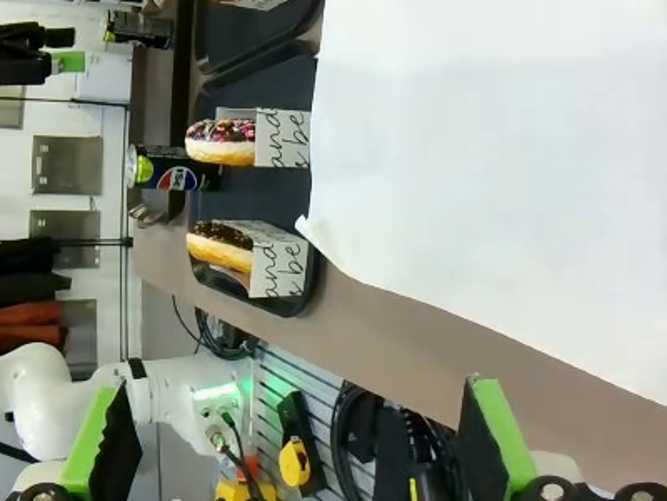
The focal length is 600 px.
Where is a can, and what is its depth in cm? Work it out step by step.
Pixel: (154, 166)
Endpoints: (171, 189), (175, 147)
Size in the image = sqrt((175 - 171)**2 + (189 - 147)**2) = 42 px
True size ~ 5.0 cm
Distance = focal length * true size / size in the image = 600 * 5.0 / 42 = 71.4 cm
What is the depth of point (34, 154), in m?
3.445
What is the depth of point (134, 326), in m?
3.835
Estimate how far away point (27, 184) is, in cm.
344.9
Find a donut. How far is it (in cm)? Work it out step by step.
Pixel: (212, 141)
Endpoints: (220, 121), (220, 162)
Size in the image = 162 - 121 = 41 px
True size ~ 3.9 cm
Distance = focal length * true size / size in the image = 600 * 3.9 / 41 = 57.1 cm
